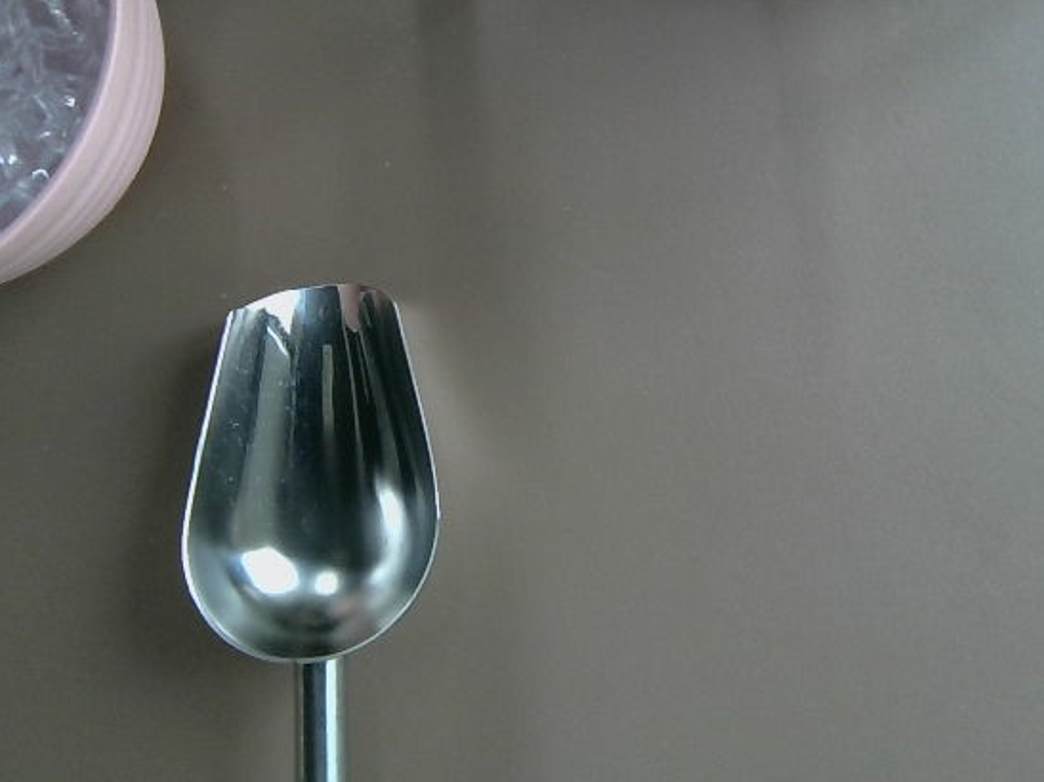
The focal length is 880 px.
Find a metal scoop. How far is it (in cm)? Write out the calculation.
Location: (312, 504)
Endpoints: (188, 508), (432, 552)
Span in the image = √((432 - 188)² + (552 - 508)²) = 248 px
True span ≈ 9.6 cm
Depth = focal length · true span / span in the image = 880 · 9.6 / 248 = 34.1 cm
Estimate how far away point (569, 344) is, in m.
0.370
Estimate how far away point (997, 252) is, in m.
0.366
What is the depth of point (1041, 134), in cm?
36.9
